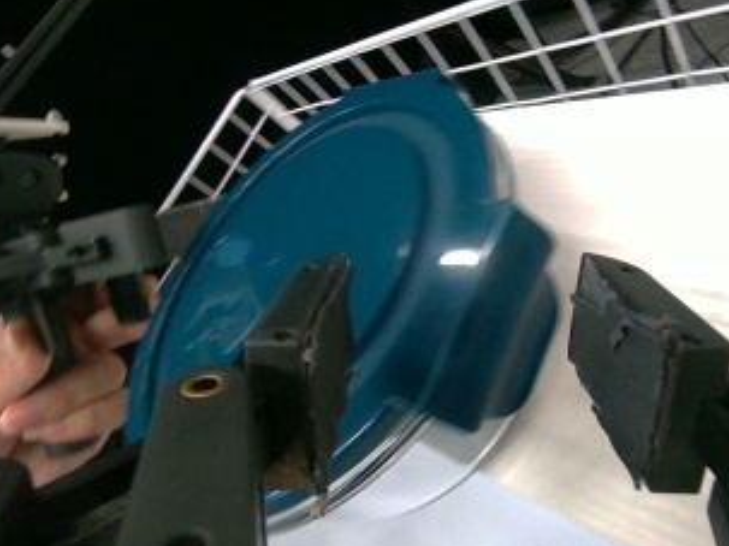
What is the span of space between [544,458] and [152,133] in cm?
107.9

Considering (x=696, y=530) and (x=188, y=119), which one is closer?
(x=696, y=530)

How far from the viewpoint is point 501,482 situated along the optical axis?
1.138 ft

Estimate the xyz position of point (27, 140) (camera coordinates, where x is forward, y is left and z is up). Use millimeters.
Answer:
(275, 167, 66)

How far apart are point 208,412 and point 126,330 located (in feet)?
0.748

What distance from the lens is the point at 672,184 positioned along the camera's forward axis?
37.4cm

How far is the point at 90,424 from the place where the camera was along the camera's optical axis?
26.5cm

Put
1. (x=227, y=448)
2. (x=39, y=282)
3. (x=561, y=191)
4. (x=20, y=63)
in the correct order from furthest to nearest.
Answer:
1. (x=20, y=63)
2. (x=561, y=191)
3. (x=39, y=282)
4. (x=227, y=448)

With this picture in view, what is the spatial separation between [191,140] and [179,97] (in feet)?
0.308

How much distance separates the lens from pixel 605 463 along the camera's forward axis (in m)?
0.305

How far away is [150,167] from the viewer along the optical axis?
1155 mm

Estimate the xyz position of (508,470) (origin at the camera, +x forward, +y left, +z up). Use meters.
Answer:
(0.347, -0.098, -0.134)

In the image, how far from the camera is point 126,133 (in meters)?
1.118

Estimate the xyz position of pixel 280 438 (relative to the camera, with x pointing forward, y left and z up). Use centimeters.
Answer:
(8.4, 1.3, -2.6)

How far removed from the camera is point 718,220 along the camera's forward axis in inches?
13.31

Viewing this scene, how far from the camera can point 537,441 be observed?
0.342 meters

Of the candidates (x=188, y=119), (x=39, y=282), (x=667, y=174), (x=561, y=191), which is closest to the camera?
(x=39, y=282)

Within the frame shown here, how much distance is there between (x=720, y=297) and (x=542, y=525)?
0.184 metres

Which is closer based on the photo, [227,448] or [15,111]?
[227,448]

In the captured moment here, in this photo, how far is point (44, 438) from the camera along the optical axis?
0.846ft

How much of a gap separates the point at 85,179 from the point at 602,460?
3.561 ft

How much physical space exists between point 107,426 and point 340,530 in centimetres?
23.5

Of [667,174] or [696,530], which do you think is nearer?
[696,530]
